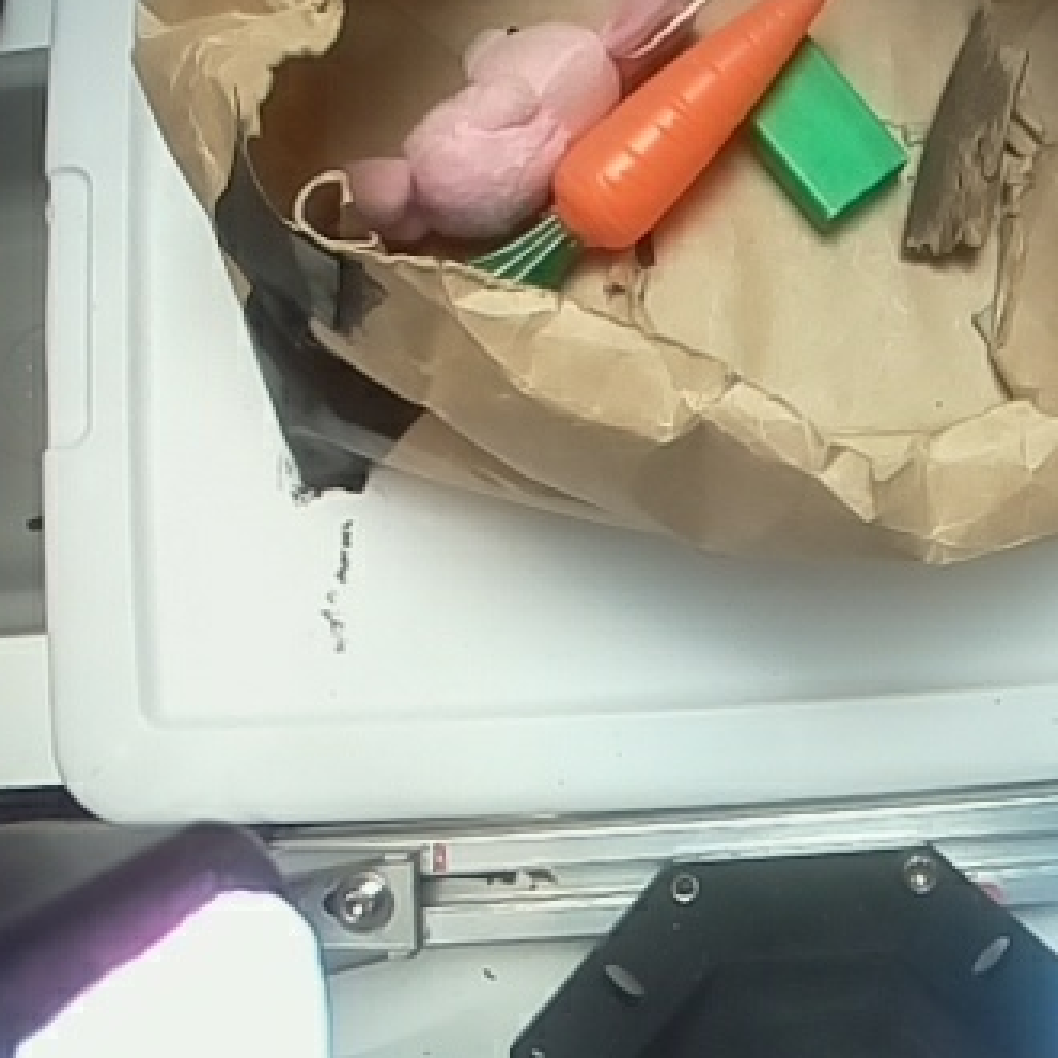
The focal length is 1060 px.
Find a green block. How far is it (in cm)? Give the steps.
Location: (828, 145)
Edge pixels: (774, 87), (870, 198)
Size in the image = √((870 - 774)² + (198 - 87)²) = 147 px
True size ≈ 4.1 cm
Distance = focal length · true size / size in the image = 1060 · 4.1 / 147 = 29.6 cm
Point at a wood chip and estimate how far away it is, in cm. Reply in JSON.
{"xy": [969, 145], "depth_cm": 28.3}
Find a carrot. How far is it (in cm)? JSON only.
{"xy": [694, 110], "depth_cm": 27.5}
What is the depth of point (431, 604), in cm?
28.6
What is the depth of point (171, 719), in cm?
28.5
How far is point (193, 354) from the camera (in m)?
0.293
